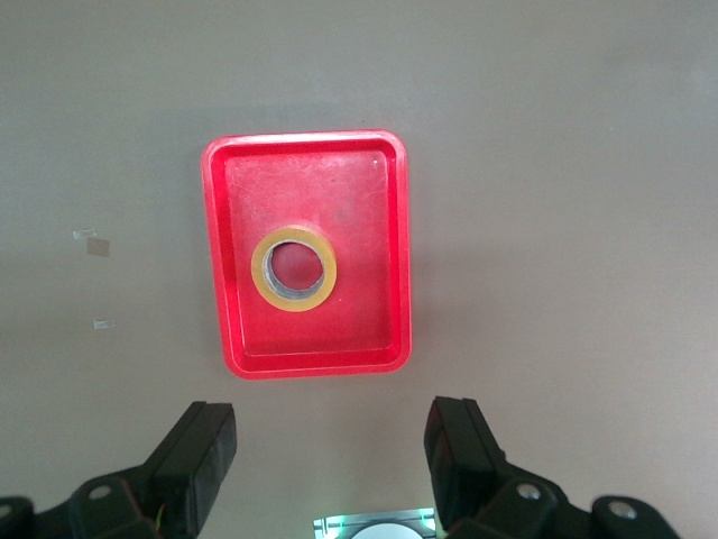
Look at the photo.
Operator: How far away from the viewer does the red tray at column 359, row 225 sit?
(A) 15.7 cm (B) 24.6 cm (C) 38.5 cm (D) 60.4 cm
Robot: (D)
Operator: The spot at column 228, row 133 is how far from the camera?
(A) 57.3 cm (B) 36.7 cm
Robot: (A)
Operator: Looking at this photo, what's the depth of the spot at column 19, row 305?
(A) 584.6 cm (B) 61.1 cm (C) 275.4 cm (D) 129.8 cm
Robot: (B)
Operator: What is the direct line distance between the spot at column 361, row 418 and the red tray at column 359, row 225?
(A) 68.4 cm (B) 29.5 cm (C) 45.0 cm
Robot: (B)
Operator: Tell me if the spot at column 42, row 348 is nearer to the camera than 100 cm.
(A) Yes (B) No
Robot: (A)
